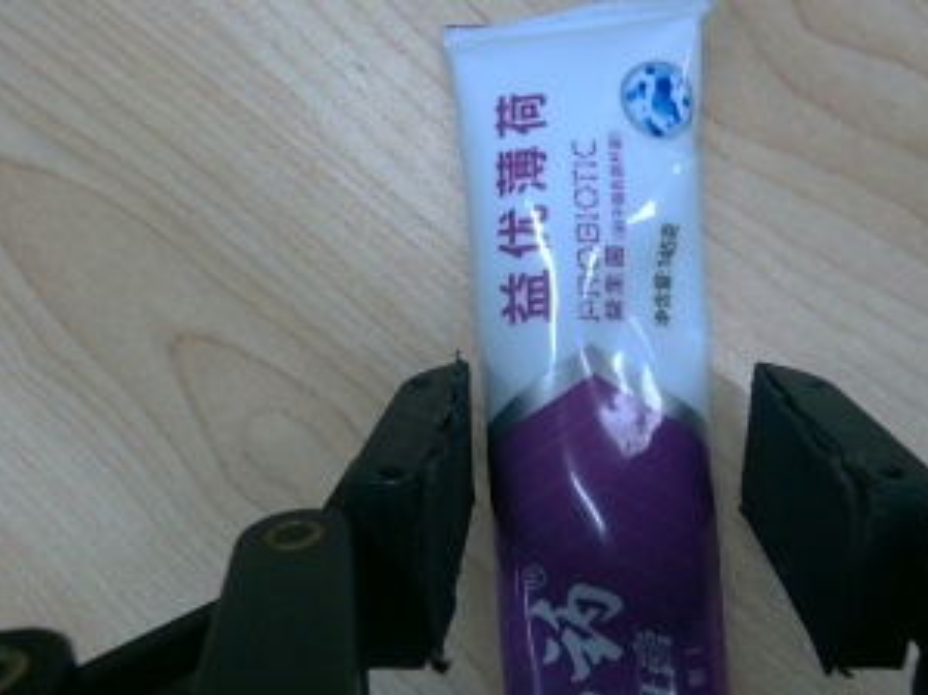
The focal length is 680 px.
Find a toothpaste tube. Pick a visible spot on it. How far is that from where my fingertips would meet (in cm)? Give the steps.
Where the fingertips would meet: at (607, 423), depth ≈ 11.2 cm
Toothpaste tube: at (581, 79), depth ≈ 10.7 cm
Forward = object depth - fingertip depth = 10.7 - 11.2 = -0.5 cm
Right of the fingertips ≈ -0.4 cm
Down from the fingertips ≈ -5.5 cm
Straight-line distance = √(forward² + right² + down²) = √((-0.5)² + (-0.4)² + (-5.5)²) = 5.5 cm
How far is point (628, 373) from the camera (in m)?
0.101
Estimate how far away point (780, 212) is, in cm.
11.9
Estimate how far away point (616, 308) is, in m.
0.103
